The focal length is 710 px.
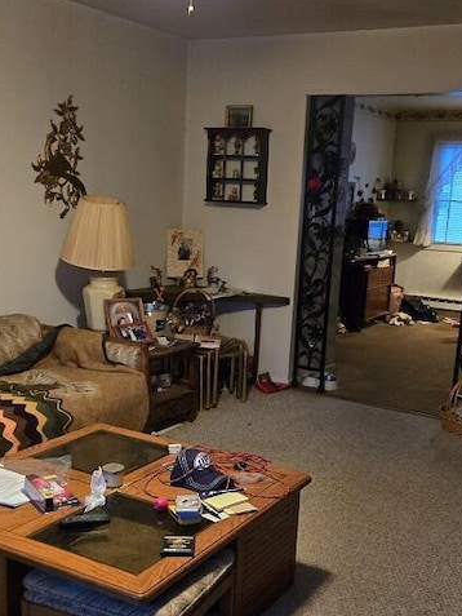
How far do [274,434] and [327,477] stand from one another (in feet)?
2.22

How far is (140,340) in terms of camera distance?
4.10m

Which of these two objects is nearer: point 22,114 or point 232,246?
point 22,114

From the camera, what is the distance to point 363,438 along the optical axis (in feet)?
14.0

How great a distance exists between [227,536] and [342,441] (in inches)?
90.8

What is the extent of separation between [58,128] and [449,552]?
10.8 ft

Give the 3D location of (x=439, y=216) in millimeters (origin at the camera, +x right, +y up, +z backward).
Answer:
(2536, 1096, -8747)

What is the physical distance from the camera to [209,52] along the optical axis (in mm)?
5422

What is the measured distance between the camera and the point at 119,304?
426cm

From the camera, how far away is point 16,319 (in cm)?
412

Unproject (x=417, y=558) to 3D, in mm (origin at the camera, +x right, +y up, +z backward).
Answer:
(759, -1018, -2785)

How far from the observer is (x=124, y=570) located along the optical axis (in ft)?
5.80

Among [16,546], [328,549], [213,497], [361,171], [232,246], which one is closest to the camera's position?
[16,546]

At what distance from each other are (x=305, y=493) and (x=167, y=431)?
3.60 ft

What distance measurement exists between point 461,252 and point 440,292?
570mm

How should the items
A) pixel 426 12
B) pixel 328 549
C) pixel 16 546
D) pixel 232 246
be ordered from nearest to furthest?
pixel 16 546 → pixel 328 549 → pixel 426 12 → pixel 232 246

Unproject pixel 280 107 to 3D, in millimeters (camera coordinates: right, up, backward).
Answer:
(352, 1392, -5161)

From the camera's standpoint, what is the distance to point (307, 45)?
5.00m

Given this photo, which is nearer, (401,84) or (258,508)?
(258,508)

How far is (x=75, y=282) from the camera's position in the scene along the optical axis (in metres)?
4.71

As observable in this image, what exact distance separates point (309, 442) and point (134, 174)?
228 centimetres

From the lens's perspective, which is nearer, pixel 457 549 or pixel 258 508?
pixel 258 508

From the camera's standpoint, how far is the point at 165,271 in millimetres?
5540
